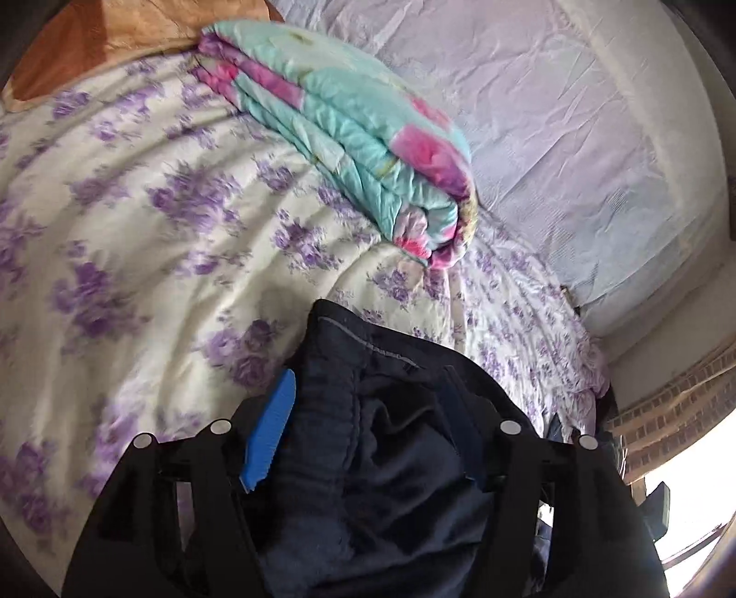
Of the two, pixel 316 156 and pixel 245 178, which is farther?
pixel 316 156

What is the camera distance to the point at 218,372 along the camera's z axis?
0.426 ft

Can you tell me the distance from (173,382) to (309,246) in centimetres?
14.2

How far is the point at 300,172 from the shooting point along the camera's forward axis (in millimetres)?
250

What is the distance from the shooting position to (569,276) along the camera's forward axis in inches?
26.37

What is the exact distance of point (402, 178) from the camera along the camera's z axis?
27.9cm

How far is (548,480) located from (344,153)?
31.0cm

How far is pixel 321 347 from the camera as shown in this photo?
15.7cm

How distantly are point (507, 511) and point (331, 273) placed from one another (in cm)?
19.8

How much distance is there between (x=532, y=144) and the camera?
0.517 metres

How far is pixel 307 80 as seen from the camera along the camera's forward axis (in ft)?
0.742

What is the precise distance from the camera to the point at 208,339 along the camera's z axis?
133mm

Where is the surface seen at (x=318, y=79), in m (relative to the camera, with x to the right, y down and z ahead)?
(-0.050, -0.234, 0.227)

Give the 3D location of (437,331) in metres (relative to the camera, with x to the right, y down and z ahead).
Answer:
(0.073, 0.030, 0.281)

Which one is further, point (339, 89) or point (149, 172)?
point (339, 89)

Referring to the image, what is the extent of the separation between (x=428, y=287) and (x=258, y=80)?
1.006ft

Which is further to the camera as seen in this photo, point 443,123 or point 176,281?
point 443,123
